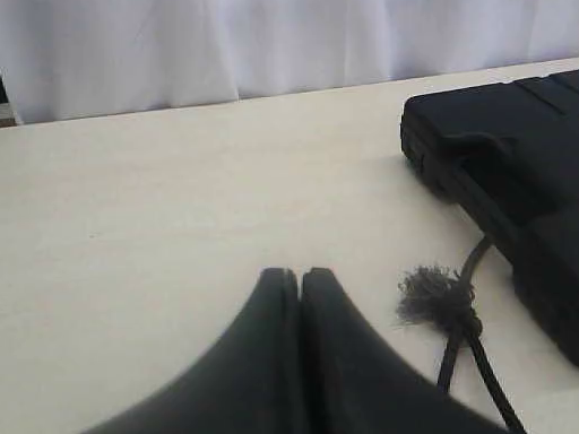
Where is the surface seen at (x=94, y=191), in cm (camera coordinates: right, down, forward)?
(-17.8, -2.4, 51.5)

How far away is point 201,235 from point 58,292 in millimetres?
111

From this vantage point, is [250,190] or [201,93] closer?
[250,190]

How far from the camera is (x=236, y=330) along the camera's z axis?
0.089 meters

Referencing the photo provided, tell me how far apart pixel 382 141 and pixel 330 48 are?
155 millimetres

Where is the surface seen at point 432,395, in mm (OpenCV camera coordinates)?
(18, 22, 71)

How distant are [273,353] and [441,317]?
0.300 meters

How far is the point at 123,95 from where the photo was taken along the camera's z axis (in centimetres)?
64.0

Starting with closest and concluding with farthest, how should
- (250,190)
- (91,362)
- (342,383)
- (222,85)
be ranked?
(342,383)
(91,362)
(250,190)
(222,85)

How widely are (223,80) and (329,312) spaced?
22.94 inches

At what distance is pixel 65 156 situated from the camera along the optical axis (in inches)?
22.57

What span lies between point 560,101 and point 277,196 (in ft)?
0.845

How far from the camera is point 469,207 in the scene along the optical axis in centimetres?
40.8

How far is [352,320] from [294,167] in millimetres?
442

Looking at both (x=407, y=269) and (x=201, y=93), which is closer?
(x=407, y=269)

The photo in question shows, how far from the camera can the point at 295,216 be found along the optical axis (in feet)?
1.526

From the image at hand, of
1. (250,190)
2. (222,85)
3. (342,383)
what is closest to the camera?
(342,383)

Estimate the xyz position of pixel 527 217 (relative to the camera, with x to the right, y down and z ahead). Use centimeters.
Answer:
(15.8, 0.0, 36.7)

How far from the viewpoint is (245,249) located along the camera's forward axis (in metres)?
0.434

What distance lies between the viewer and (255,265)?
0.418 metres

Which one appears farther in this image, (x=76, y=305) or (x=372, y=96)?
(x=372, y=96)

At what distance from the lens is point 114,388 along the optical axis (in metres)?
0.337

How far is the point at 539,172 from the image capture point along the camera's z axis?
1.284ft
